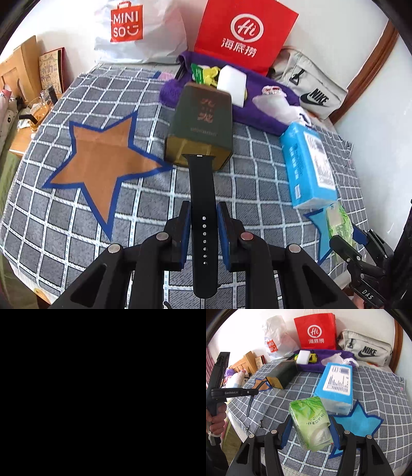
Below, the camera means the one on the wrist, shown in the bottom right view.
### Does the green tissue pack near column 310, row 419 appear deeper in the image than the surface at column 347, row 358?
a. Yes
b. No
b

### What's the depth of the blue tissue box near column 337, row 385 in this frame?
a. 30.1 centimetres
b. 18.1 centimetres
b

### Guess how far the blue star mat near column 358, row 423 is from the lens.
a. 36.2 centimetres
b. 16.5 centimetres
c. 174.8 centimetres
d. 79.6 centimetres
b

### How much farther off is the surface at column 292, row 444 than the surface at column 334, row 438?
a. 8.2 centimetres
b. 13.7 centimetres
a

